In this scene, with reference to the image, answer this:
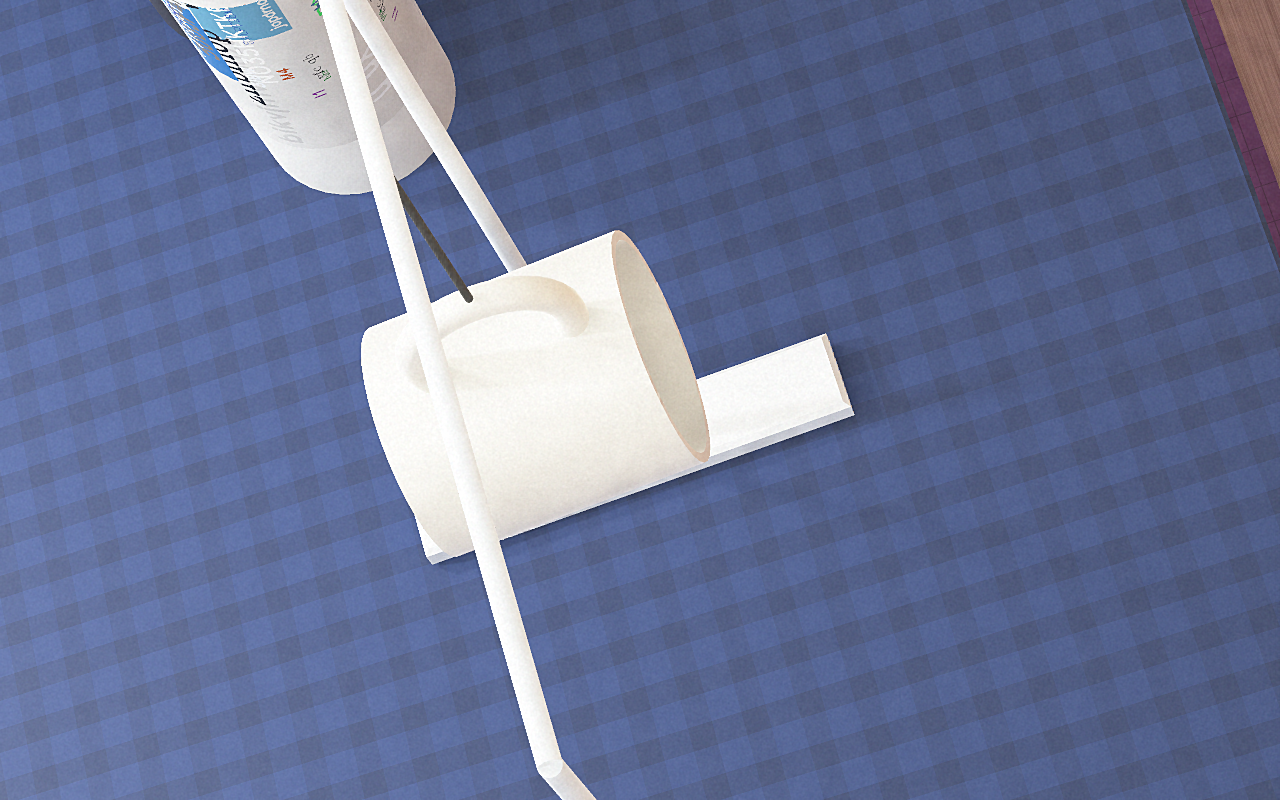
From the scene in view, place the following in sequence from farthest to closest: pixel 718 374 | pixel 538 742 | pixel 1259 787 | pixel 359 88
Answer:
pixel 718 374, pixel 1259 787, pixel 359 88, pixel 538 742

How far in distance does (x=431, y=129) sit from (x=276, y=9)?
201 mm

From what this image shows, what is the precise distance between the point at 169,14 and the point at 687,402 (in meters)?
0.379

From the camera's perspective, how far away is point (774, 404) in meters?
1.272

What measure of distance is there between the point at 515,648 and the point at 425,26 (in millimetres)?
518

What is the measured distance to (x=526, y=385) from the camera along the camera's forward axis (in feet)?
3.357

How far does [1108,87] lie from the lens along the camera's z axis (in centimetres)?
130.3

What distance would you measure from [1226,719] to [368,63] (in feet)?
1.240

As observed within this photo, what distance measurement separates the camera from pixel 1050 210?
1290 millimetres

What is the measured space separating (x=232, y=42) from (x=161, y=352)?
0.153 metres

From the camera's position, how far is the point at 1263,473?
1236mm

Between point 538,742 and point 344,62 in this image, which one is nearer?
point 538,742

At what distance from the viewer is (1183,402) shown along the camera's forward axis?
4.106ft

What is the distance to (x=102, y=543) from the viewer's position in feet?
4.338

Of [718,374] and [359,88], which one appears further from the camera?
[718,374]

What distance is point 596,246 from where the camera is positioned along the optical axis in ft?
3.410

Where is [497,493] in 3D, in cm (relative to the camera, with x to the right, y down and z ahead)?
(-4.1, 2.7, 103.5)

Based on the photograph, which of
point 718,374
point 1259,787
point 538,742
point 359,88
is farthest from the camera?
point 718,374

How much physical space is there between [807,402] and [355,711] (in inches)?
7.63

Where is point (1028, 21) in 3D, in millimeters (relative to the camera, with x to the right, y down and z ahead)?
(142, -139, 1319)

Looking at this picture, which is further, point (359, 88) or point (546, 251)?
point (546, 251)

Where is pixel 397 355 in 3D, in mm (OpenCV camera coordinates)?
(-68, -13, 1012)

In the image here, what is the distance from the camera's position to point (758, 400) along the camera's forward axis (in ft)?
4.178
